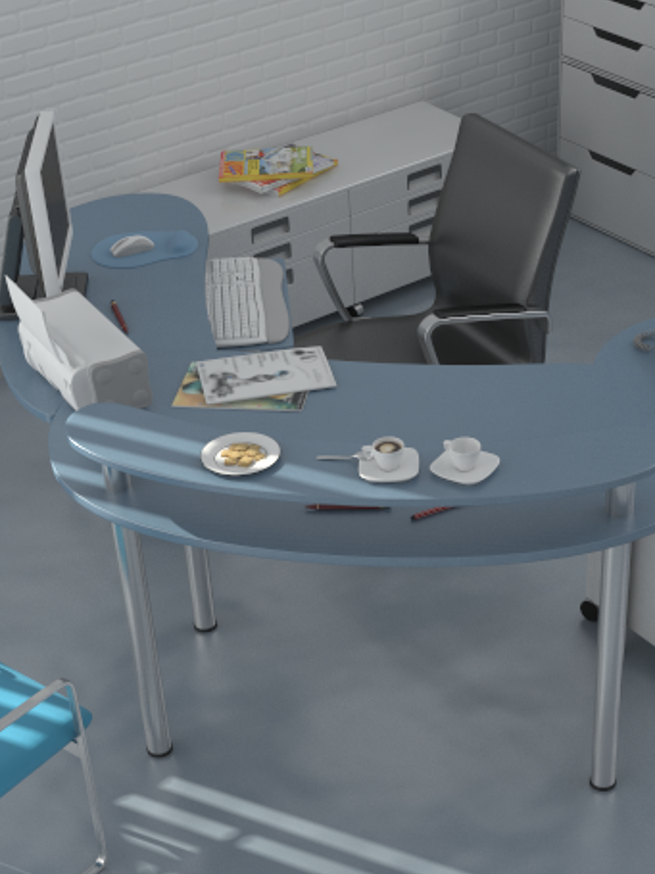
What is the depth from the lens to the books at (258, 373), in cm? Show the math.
Opposite edges: (201, 384), (329, 364)
Physical size parallel to the image plane ≈ 29.9 cm
Size in the image = √((329 − 201)² + (384 − 364)²) = 130 px
Focal length ≈ 1700 px
Depth = focal length × physical size ÷ size in the image = 1700 × 29.9 ÷ 130 = 391.0 cm
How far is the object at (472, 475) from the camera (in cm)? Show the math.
Opposite edges: (428, 466), (499, 465)
Physical size parallel to the image plane ≈ 13.8 cm
Size in the image = √((499 − 428)² + (466 − 465)²) = 71 px
Depth = focal length × physical size ÷ size in the image = 1700 × 13.8 ÷ 71 = 330.4 cm
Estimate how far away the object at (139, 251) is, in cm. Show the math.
Opposite edges: (91, 254), (199, 243)
Physical size parallel to the image plane ≈ 29.0 cm
Size in the image = √((199 − 91)² + (254 − 243)²) = 109 px
Depth = focal length × physical size ÷ size in the image = 1700 × 29.0 ÷ 109 = 452.3 cm
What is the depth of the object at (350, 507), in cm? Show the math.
Opposite edges: (305, 507), (386, 507)
Physical size parallel to the image plane ≈ 16.7 cm
Size in the image = 386 − 305 = 81 px
Depth = focal length × physical size ÷ size in the image = 1700 × 16.7 ÷ 81 = 350.5 cm
